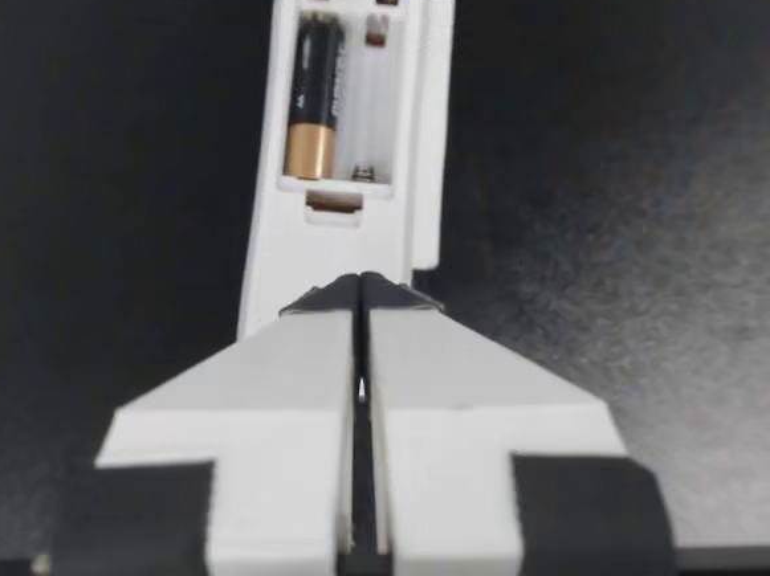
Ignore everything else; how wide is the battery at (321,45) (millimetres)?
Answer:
13 millimetres.
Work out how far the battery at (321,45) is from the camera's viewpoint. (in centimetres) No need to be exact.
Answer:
23 centimetres.
